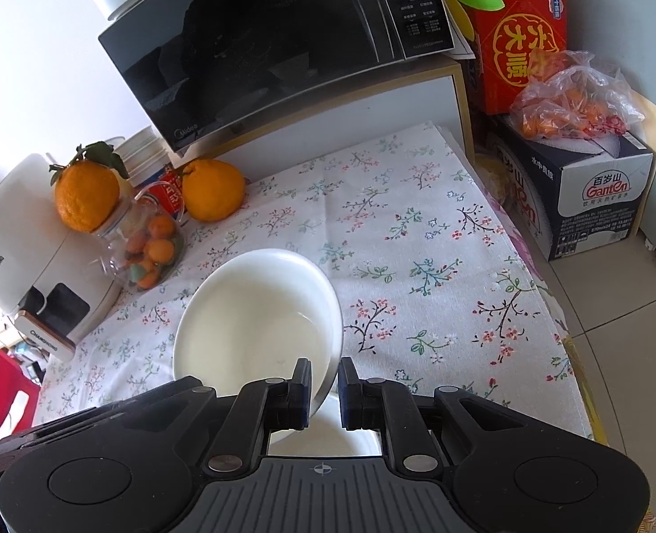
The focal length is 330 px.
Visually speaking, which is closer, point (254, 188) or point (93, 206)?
point (93, 206)

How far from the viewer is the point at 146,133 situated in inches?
17.43

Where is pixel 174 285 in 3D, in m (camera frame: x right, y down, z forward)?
(-0.207, 0.024, 0.418)

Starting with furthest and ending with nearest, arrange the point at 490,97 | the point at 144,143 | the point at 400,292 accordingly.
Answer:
the point at 490,97
the point at 144,143
the point at 400,292

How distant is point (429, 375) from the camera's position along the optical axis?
0.775 feet

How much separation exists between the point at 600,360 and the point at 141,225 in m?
0.769

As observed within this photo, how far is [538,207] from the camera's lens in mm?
548

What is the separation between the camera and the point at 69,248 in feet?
1.281

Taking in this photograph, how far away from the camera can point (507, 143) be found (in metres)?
0.575

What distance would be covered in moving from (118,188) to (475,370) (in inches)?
18.45

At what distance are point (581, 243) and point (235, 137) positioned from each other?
0.681 metres

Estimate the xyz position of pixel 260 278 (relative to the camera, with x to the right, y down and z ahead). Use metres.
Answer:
(-0.037, 0.006, 0.179)

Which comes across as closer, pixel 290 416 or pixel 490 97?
pixel 290 416

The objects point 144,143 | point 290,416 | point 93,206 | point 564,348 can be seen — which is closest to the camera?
point 290,416

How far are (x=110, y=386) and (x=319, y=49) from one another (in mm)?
517

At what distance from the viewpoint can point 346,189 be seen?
42.8 cm

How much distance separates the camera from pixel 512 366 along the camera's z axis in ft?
0.698

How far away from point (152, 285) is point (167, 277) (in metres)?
0.027

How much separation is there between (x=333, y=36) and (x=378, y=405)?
43.6 centimetres

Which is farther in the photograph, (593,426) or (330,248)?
(330,248)

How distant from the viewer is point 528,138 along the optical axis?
487 millimetres

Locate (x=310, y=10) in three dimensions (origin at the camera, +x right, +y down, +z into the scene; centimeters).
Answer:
(-2.1, -33.0, 33.6)

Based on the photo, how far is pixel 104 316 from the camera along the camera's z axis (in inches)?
17.69
